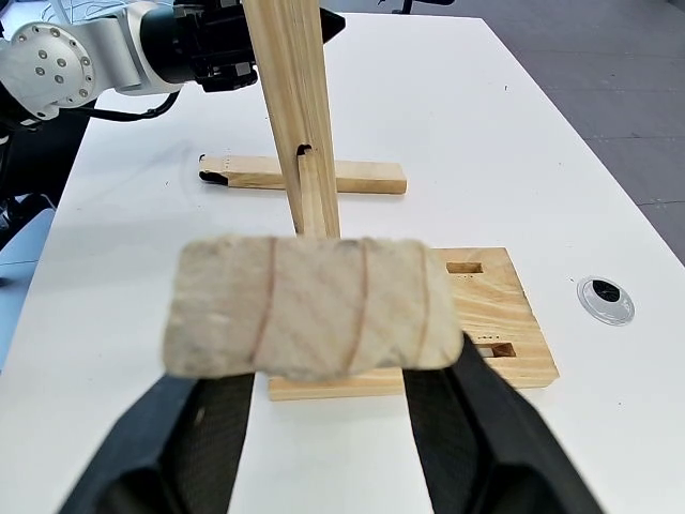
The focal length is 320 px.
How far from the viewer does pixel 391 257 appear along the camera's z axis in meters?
0.06

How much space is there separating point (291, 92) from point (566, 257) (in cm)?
34.6

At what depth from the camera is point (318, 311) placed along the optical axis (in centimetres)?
6.1

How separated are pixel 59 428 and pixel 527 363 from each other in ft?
1.13

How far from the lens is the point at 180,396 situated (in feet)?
0.20

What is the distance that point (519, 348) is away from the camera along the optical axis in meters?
0.26

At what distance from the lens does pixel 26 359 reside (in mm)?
249

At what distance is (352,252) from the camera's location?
0.06 metres

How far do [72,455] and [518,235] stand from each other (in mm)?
441

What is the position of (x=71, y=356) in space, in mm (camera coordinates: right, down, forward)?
(-206, 54, 253)

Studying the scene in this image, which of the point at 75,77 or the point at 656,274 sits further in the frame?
the point at 656,274

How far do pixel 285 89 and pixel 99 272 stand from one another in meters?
0.27

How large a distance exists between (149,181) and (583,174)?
0.52 meters

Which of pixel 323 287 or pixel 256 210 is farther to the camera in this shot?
pixel 256 210

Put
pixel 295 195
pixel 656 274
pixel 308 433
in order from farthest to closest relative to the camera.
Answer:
1. pixel 656 274
2. pixel 308 433
3. pixel 295 195

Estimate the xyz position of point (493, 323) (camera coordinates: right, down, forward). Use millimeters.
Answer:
(128, 31, 264)

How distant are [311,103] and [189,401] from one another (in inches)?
4.45

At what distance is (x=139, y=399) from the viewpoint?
0.06 m

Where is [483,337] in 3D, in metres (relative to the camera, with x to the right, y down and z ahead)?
(0.117, 0.041, 0.258)

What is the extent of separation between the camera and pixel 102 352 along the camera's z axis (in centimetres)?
25.5

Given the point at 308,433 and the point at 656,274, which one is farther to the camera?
the point at 656,274

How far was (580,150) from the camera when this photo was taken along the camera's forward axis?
434 mm

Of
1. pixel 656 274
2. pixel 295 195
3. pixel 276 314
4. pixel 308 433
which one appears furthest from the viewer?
pixel 656 274
